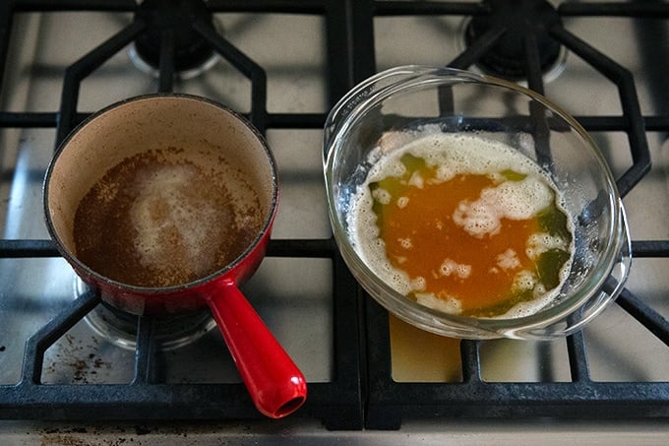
### Q: distance between the red saucepan at (174, 222) and the melted butter in bowl at (462, 225)? Give it in centimetres. Leave out the unit.
21.2

### Between the brown butter in saucepan at (160, 222) and the glass mixing bowl at (509, 125), what's the distance? Give it in centimetres. Leave out the unit.
28.4

### I'd like the distance from the camera to the red saucepan at (174, 222). Give it in centimetres. Leave out the unit.
95.7

### What's the camera depth reading for the brown butter in saucepan at (160, 222)? Give it in centimetres. Leave out the unit.
95.6

